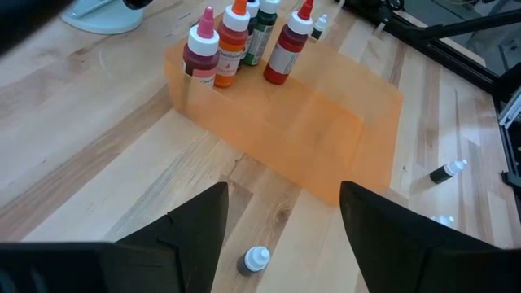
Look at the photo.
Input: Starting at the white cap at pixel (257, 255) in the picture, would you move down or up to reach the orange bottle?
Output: Up
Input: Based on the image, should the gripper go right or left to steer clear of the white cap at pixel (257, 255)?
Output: Right
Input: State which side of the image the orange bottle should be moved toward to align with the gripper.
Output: Right
